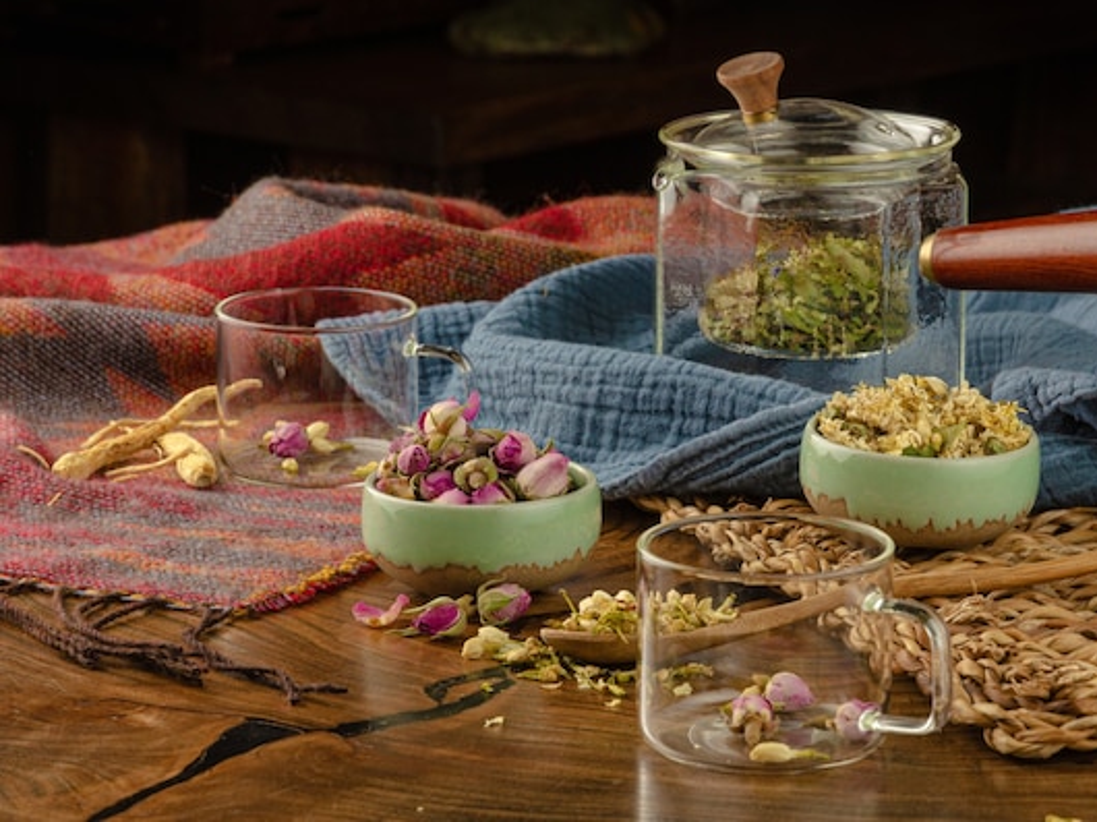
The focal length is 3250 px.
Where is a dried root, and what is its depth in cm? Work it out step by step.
Pixel: (150, 437)
Endpoints: (50, 468), (259, 386)
Span in the image = sqrt((259 - 50)^2 + (468 - 386)^2) = 225 px
Physical span: about 9.2 cm
Distance from the camera = focal length * physical span / span in the image = 3250 * 9.2 / 225 = 132.9 cm
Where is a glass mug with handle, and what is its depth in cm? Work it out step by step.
Pixel: (775, 640)
Endpoints: (638, 603), (949, 682)
Span in the image = sqrt((949 - 638)^2 + (682 - 603)^2) = 321 px
Physical span: about 10.2 cm
Distance from the camera = focal length * physical span / span in the image = 3250 * 10.2 / 321 = 103.3 cm
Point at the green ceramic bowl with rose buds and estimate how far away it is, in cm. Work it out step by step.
Pixel: (483, 539)
Endpoints: (365, 545), (601, 529)
Span in the image = sqrt((601 - 365)^2 + (545 - 529)^2) = 237 px
Physical span: about 8.4 cm
Distance from the camera = focal length * physical span / span in the image = 3250 * 8.4 / 237 = 115.2 cm
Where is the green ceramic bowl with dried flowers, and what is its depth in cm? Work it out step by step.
Pixel: (477, 508)
Endpoints: (363, 495), (601, 520)
Span in the image = sqrt((601 - 363)^2 + (520 - 495)^2) = 239 px
Physical span: about 8.5 cm
Distance from the camera = focal length * physical span / span in the image = 3250 * 8.5 / 239 = 115.6 cm
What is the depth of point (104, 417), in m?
1.413
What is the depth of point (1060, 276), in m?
1.203
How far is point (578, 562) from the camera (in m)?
1.172
